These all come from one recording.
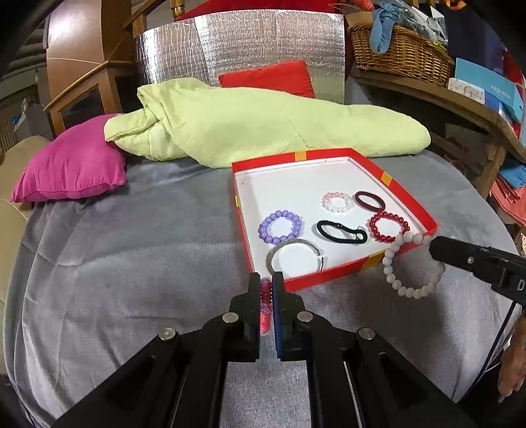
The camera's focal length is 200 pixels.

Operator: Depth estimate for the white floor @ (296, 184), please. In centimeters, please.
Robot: 34.9cm
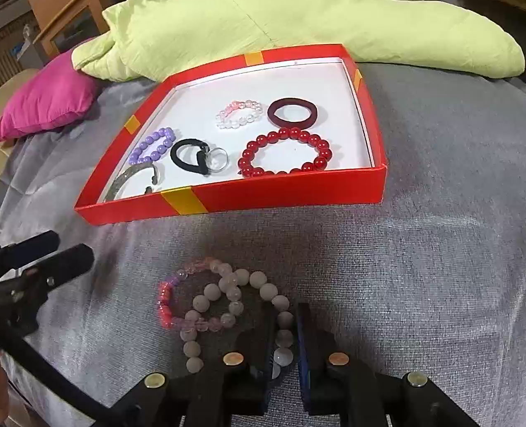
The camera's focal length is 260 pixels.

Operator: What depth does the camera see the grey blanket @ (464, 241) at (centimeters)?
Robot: 12.0cm
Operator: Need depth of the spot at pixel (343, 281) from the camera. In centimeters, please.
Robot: 12.6cm
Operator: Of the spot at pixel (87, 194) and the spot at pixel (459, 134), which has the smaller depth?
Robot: The spot at pixel (459, 134)
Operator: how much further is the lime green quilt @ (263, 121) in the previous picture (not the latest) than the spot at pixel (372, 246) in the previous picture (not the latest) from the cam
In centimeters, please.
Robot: 14.8cm
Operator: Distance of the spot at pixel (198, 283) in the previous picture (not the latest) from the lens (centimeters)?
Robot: 22.6cm
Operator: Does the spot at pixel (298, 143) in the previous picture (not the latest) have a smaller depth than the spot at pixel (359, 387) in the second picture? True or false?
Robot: False
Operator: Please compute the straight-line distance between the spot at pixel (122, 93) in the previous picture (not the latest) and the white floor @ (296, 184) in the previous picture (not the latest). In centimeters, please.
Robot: 89.8cm
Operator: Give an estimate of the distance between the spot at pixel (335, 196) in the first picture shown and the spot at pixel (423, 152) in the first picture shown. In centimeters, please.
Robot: 46.4cm
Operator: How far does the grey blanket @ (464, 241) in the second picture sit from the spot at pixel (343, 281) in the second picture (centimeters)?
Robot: 8.3cm
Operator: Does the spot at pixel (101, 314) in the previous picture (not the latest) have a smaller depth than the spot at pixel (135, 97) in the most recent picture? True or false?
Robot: True
